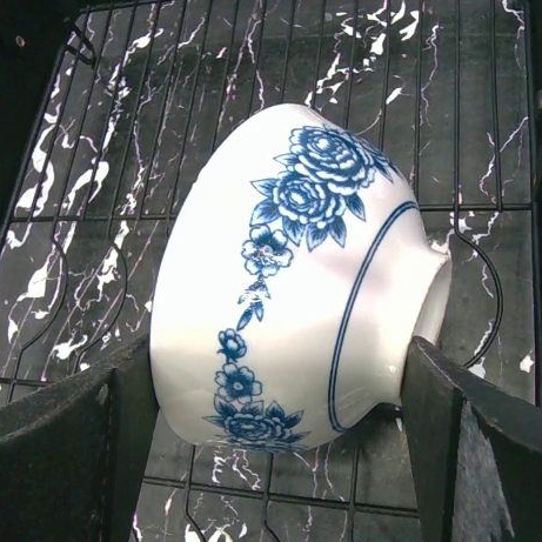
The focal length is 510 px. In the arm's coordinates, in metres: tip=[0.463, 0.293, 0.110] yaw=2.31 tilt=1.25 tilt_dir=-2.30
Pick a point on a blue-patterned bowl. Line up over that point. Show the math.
Blue-patterned bowl: at (305, 276)
Going straight down, the gripper lands at: (280, 347)
Offset right in the image: about 0.017 m
Offset up in the image: about 0.008 m
Image right, in the arm's axes = (cos(yaw), sin(yaw)) = (cos(2.31), sin(2.31)) = (-0.674, 0.739)
Image up, in the arm's axes = (-sin(yaw), cos(yaw)) = (-0.739, -0.674)
Move = offset right * image right + offset up * image up = 0.017 * (-0.674, 0.739) + 0.008 * (-0.739, -0.674) = (-0.017, 0.007) m
Target = tip + move = (0.463, 0.293) + (-0.017, 0.007) = (0.446, 0.300) m
Distance to move = sqrt((-0.017)^2 + 0.007^2) = 0.018 m
Lined up before moving (within 0.02 m)? 0.018 < 0.02, so yes
